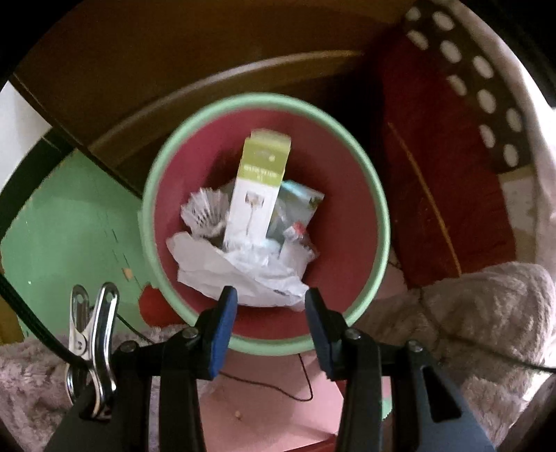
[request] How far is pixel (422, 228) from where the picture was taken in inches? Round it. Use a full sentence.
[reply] Measured from the camera, pixel (422, 228) is 13 in away.
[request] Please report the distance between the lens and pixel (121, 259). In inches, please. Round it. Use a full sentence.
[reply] The distance between the lens and pixel (121, 259) is 14 in.
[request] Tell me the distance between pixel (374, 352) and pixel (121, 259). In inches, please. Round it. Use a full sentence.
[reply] The real-world distance between pixel (374, 352) and pixel (121, 259) is approximately 18 in.
